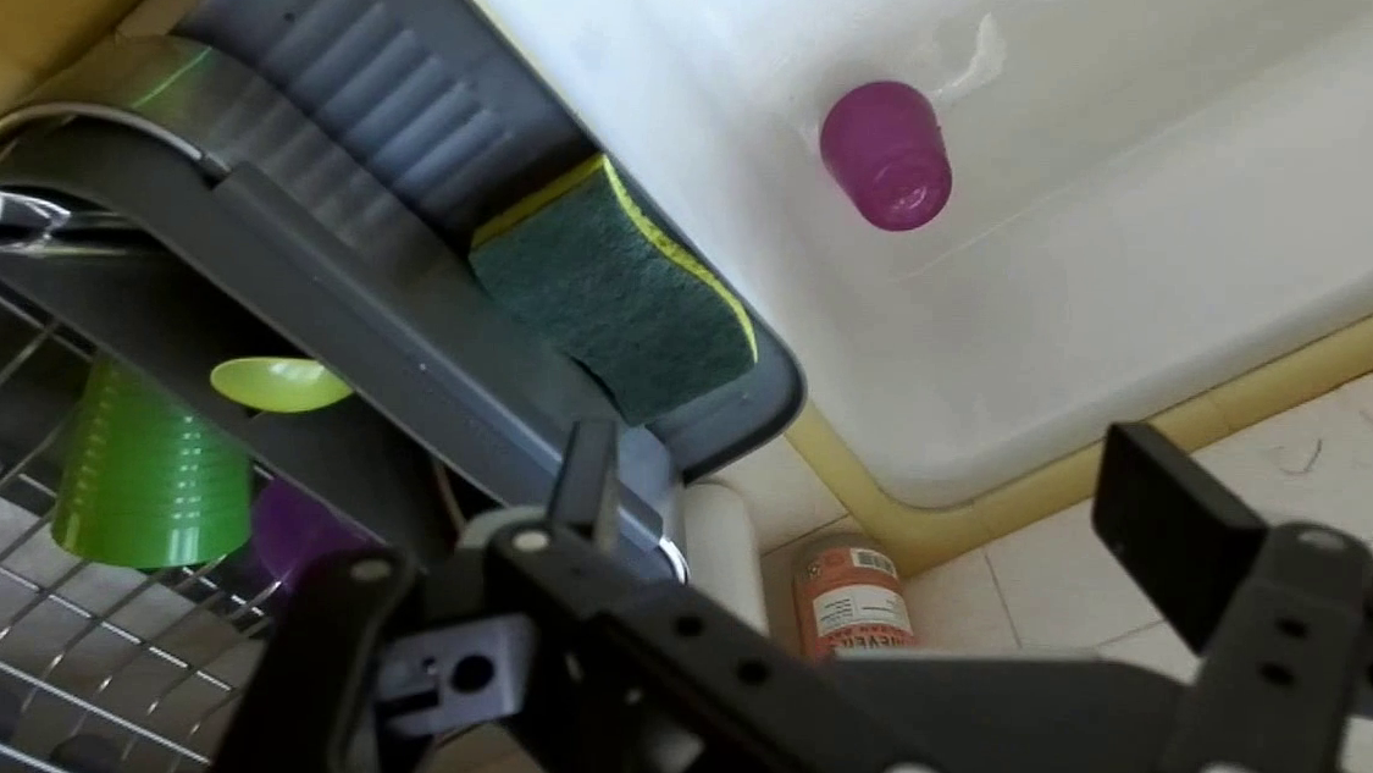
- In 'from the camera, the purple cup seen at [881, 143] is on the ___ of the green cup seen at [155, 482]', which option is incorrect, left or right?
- left
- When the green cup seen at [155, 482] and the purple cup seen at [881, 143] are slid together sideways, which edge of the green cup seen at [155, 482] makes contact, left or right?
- right
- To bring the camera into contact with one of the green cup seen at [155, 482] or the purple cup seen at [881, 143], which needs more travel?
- the purple cup
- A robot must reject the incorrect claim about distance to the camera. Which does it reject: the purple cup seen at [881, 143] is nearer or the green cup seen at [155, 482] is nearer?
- the purple cup is nearer
